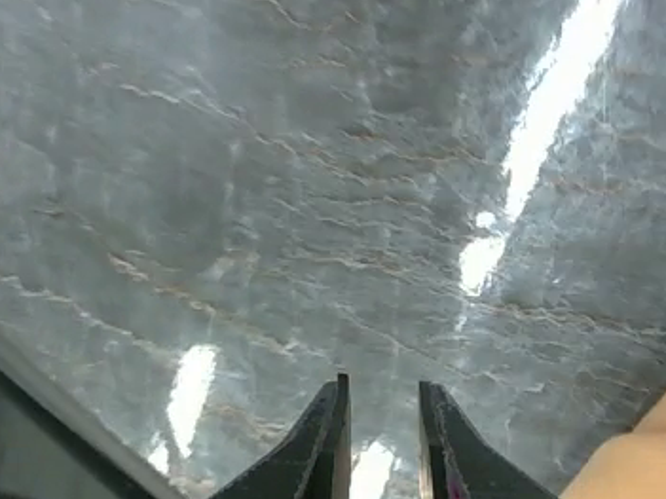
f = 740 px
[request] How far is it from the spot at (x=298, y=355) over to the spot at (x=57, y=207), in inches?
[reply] 4.1 inches
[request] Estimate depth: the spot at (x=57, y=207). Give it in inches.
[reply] 10.2 inches
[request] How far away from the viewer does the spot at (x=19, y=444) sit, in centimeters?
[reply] 30.1 centimeters
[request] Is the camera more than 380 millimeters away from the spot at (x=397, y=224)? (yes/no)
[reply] no
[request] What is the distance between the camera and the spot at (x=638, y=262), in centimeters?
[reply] 15.5 centimeters
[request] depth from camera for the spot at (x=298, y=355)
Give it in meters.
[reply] 0.213 meters
